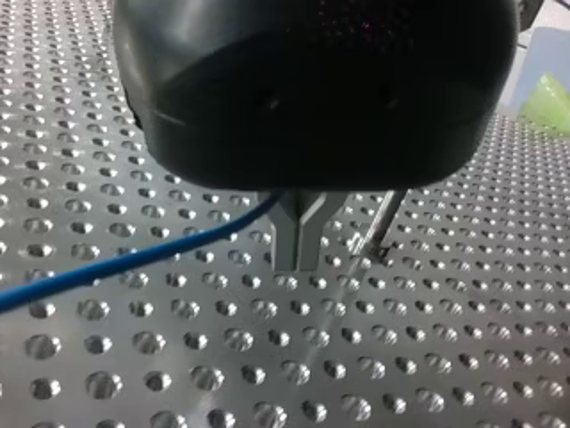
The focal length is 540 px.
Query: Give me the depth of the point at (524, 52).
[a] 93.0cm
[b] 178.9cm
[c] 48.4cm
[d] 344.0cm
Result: a
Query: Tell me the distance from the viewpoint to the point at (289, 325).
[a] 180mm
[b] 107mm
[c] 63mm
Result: a
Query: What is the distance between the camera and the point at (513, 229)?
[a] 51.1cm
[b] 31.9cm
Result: b
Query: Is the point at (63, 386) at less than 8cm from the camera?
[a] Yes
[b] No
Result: b
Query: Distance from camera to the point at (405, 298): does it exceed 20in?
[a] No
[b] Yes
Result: a
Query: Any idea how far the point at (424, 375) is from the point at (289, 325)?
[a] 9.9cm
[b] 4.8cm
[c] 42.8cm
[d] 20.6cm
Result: b
